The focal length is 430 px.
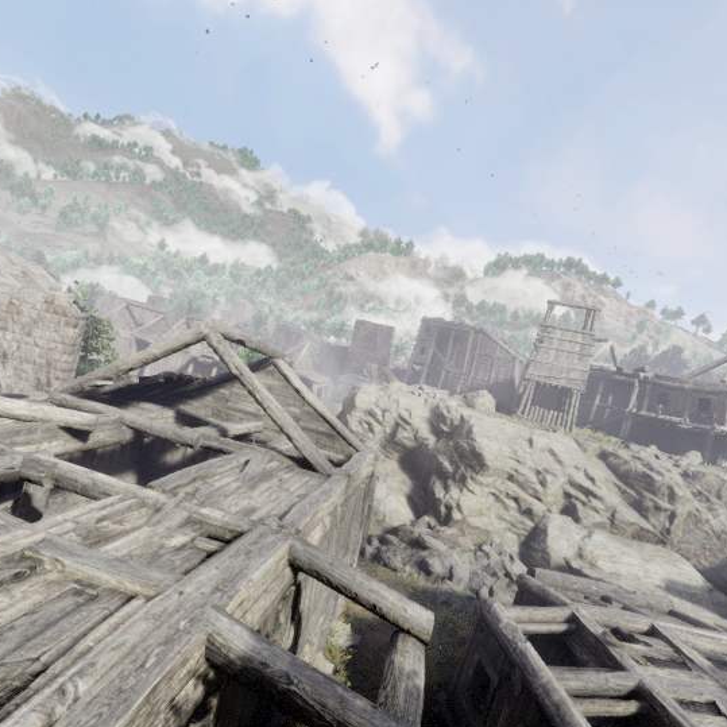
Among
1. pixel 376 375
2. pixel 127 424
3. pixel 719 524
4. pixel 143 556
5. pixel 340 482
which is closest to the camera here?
pixel 143 556

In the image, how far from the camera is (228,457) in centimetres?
1007

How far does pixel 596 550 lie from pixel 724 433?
55.3 feet

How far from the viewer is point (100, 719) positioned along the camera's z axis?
2.89m

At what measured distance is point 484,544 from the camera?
19833 millimetres

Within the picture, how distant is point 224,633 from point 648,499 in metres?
23.1

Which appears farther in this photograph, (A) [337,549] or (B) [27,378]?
(B) [27,378]

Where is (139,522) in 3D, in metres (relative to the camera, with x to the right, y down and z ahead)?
(-3.36, 2.40, 6.21)

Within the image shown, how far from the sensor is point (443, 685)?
448 inches

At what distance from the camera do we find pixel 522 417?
96.7 ft

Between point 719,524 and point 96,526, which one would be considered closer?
point 96,526

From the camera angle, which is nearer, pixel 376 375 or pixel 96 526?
pixel 96 526

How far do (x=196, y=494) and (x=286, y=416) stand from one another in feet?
14.8

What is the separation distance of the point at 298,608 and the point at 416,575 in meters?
10.3

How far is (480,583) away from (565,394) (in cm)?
1993

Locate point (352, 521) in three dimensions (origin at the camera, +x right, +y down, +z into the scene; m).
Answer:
(-0.36, 5.06, 13.43)

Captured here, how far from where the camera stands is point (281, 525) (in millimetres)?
6921

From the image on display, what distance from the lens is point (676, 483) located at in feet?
69.9

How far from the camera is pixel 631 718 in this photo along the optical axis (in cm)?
792

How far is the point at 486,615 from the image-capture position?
9818 millimetres

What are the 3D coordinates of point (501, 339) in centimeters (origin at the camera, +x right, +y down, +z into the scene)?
(1711, -278, 5498)

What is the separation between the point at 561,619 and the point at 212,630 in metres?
9.38

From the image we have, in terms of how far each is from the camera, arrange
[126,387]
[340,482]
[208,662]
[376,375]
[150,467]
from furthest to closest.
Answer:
[376,375] → [150,467] → [126,387] → [340,482] → [208,662]
